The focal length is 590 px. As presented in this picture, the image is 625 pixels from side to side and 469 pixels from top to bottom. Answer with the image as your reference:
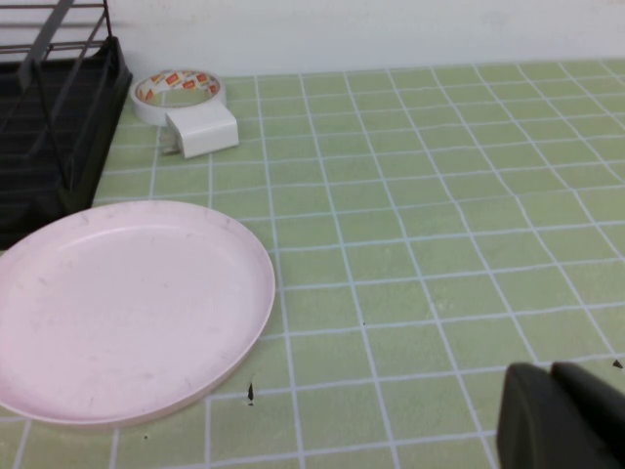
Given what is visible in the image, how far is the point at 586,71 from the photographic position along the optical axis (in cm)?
65.0

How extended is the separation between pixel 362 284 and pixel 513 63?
1.312 ft

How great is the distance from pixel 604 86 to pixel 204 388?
52.9 cm

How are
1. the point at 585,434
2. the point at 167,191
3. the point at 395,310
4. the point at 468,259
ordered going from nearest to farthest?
the point at 585,434 < the point at 395,310 < the point at 468,259 < the point at 167,191

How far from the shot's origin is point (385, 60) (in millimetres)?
659

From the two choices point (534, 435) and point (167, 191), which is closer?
point (534, 435)

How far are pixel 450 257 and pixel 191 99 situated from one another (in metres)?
0.321

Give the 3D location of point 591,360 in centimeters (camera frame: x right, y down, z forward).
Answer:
(16.7, 6.7, 35.6)

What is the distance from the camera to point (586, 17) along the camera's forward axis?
65.3 centimetres

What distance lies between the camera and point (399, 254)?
1.398ft

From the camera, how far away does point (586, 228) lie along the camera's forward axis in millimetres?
449

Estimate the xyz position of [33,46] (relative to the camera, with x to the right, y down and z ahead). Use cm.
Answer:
(-17.3, -12.6, 37.4)

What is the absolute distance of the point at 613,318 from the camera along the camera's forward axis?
38.1 cm

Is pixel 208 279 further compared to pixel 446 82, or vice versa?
pixel 446 82

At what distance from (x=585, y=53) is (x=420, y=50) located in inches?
7.59

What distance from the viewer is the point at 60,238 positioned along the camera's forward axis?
42.1cm

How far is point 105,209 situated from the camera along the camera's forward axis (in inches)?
17.08

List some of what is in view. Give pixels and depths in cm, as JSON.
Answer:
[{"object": "large round pale pink plate", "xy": [122, 302], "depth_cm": 39.1}]
